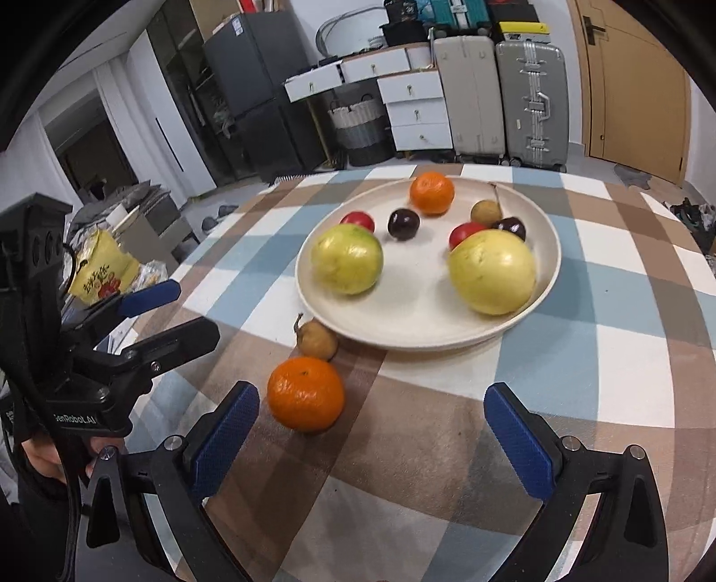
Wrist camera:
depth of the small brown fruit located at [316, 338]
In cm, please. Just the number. 15.8
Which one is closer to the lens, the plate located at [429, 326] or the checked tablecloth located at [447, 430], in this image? checked tablecloth
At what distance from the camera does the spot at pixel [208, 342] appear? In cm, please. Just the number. 12.2
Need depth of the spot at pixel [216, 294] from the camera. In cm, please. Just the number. 26.4
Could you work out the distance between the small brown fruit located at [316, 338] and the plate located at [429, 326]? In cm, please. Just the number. 6.9
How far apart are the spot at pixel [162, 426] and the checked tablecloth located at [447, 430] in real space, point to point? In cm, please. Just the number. 22.2
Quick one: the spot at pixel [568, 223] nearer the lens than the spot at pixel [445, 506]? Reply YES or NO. NO
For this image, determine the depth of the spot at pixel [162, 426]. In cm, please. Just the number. 16.6
